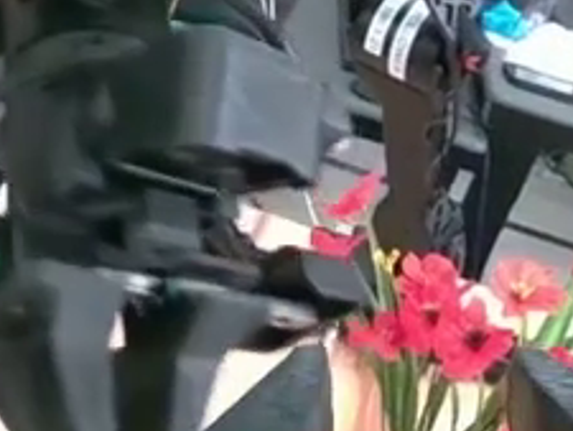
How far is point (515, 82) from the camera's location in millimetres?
1212

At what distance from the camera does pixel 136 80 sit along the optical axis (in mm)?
224

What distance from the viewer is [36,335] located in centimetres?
21.8

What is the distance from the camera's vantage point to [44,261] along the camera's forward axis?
217 mm

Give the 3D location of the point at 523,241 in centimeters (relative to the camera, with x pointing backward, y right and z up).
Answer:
(-287.2, 84.6, -9.1)

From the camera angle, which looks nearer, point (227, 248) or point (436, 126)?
point (227, 248)

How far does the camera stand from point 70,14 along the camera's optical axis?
25.5 centimetres

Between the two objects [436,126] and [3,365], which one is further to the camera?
[436,126]

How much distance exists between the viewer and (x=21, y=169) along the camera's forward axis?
23.7 centimetres

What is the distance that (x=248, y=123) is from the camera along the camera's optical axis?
0.692ft

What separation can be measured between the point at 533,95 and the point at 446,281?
904mm

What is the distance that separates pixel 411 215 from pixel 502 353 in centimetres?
23.4

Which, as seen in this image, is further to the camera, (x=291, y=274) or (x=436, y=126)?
(x=436, y=126)

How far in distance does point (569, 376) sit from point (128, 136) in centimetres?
15.7

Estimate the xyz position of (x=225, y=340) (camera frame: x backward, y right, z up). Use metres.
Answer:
(-0.253, -0.018, -0.038)

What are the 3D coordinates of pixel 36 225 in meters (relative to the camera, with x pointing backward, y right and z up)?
(-0.223, -0.065, -0.003)

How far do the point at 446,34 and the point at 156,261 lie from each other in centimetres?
31.5

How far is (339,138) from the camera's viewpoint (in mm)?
238

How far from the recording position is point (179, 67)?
8.38 inches

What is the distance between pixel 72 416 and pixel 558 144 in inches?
41.73

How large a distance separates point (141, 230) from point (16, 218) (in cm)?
3.3
